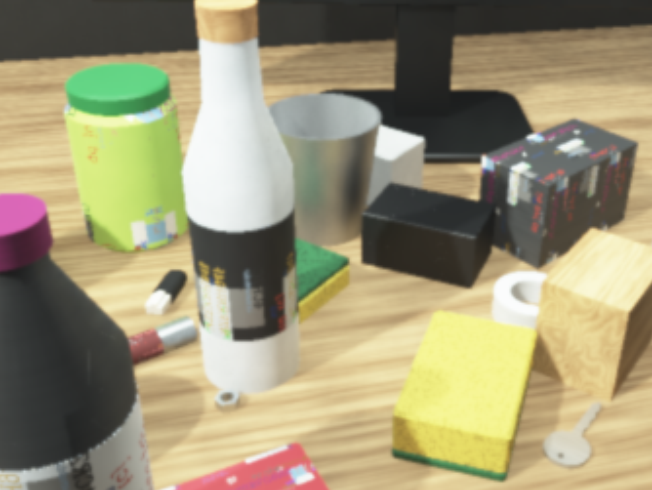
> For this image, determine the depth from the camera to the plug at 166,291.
23.8 in or so.
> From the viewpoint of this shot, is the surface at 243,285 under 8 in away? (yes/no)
no
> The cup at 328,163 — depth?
Estimated at 24.6 in.
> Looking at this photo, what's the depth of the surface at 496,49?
Estimated at 42.6 in.
